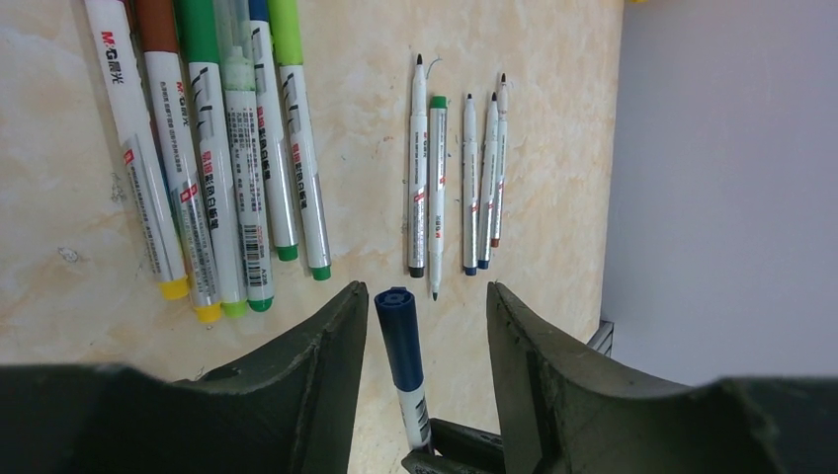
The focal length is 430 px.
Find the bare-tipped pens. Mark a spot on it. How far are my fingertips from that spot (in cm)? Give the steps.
Where the fingertips would meet: pixel (426, 292), depth ≈ 14.9 cm
Bare-tipped pens: pixel (464, 178), depth ≈ 30.7 cm
Forward = object depth - fingertip depth = 30.7 - 14.9 = 15.8 cm
Right of the fingertips ≈ 2.8 cm
Down from the fingertips ≈ -6.2 cm
Distance = √(forward² + right² + down²) = √(15.8² + 2.8² + (-6.2)²) = 17.2 cm
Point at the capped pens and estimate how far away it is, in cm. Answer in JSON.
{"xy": [223, 160], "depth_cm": 16.2}
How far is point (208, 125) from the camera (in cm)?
15.7
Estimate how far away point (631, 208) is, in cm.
67.1
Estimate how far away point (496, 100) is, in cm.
32.0
